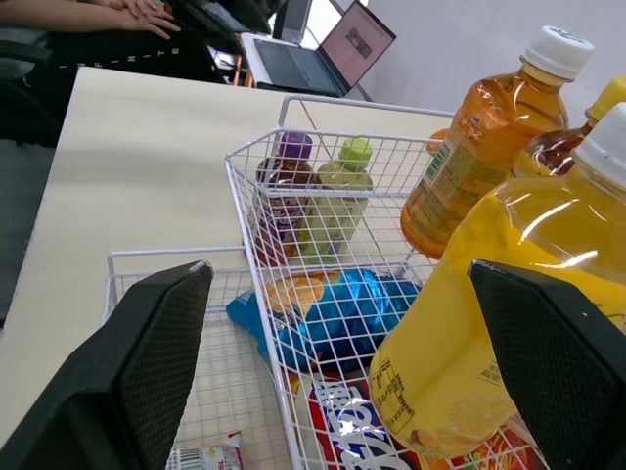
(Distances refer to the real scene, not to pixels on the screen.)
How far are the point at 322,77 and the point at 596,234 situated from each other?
110.1cm

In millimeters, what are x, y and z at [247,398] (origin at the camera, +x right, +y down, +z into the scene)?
(-58, 140, 334)

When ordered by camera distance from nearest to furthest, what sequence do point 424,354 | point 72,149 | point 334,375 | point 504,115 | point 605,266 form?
point 605,266 → point 424,354 → point 504,115 → point 334,375 → point 72,149

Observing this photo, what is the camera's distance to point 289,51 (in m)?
1.195

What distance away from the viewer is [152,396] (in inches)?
2.58

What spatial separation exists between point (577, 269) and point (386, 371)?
0.321 ft

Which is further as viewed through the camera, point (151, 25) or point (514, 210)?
point (151, 25)

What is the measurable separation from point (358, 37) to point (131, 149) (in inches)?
33.46

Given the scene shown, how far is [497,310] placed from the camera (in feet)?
0.301

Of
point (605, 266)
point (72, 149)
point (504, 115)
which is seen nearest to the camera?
point (605, 266)

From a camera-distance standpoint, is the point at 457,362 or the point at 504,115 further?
the point at 504,115

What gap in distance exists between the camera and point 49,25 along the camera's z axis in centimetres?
92.5

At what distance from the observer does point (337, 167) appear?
1.271 feet

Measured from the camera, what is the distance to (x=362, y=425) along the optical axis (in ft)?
0.838

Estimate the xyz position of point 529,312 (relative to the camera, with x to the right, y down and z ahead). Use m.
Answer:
(0.044, 0.015, 0.077)

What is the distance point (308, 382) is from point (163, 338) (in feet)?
0.799

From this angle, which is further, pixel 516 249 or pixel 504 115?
pixel 504 115

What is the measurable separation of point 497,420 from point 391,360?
48 millimetres

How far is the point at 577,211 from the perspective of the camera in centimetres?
11.3

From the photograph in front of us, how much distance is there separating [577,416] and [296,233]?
0.315m

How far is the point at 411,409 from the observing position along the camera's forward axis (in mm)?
164

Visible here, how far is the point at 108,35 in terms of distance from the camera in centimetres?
97.4

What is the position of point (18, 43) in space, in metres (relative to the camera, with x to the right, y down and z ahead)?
(-0.643, -0.422, 0.820)
